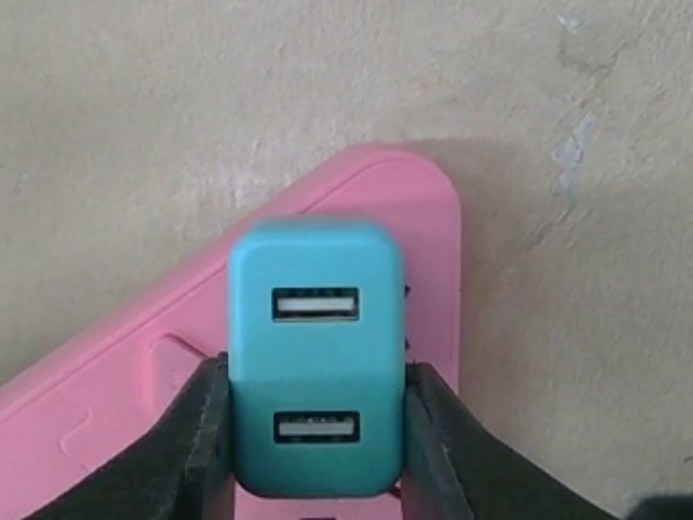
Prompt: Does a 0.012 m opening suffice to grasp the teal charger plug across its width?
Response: no

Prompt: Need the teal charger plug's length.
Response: Best guess, 0.039 m.

